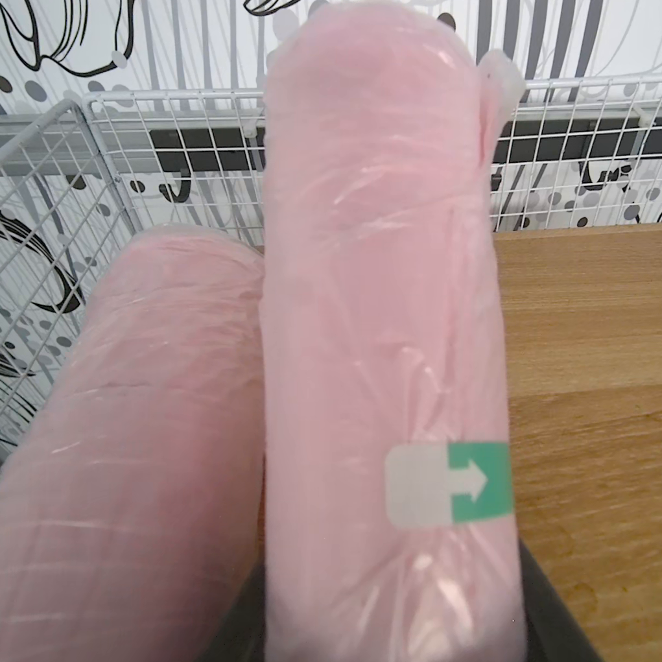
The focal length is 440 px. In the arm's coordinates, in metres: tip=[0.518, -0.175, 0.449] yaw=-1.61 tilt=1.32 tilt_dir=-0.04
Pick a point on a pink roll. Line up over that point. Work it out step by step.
Pink roll: at (106, 563)
Going straight down, the gripper lands at: (387, 584)
Error right in the image ≈ -0.053 m
Error up in the image ≈ -0.009 m, after correcting for the viewing angle (in raw pixels, the point is above the landing spot)
Image right, in the arm's axes = (cos(yaw), sin(yaw)) = (cos(-1.61), sin(-1.61)) = (-0.039, -0.999)
Image up, in the arm's axes = (-sin(yaw), cos(yaw)) = (0.999, -0.039)
Move = error right × image right + error up × image up = -0.053 × (-0.039, -0.999) + (-0.009) × (0.999, -0.039) = (-0.007, 0.053) m
New position = tip + move = (0.518, -0.175) + (-0.007, 0.053) = (0.511, -0.122) m
Distance to move = √((-0.007)² + 0.053²) = 0.053 m
Already lined up (within 0.02 m)? 0.053 ≥ 0.02, so no
